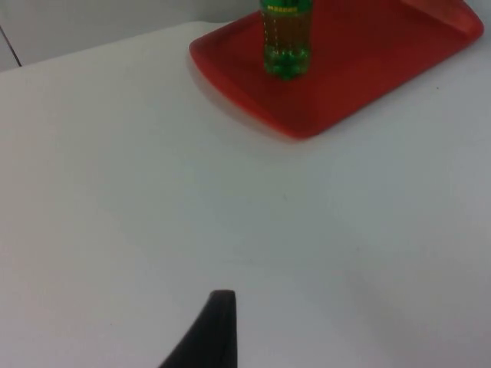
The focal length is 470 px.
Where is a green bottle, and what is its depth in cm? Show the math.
Location: (287, 18)
Edges: (264, 39), (309, 39)
Size in the image = 309 − 264 = 45 px
Real size ≈ 5.8 cm
Depth = focal length × real size / size in the image = 470 × 5.8 / 45 = 60.6 cm
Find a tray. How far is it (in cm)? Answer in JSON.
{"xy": [372, 45], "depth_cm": 67.1}
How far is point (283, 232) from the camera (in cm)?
47.5
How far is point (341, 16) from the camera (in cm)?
72.7
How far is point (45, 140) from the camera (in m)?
0.590
